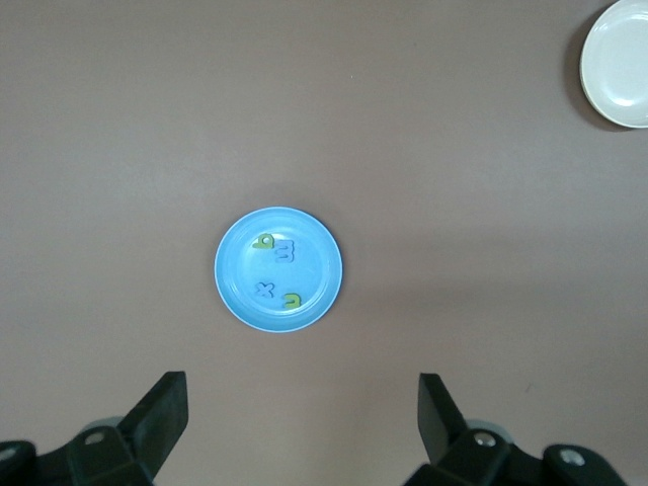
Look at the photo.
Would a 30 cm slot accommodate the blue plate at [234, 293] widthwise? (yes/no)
yes
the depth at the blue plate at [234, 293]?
The depth is 632 mm.
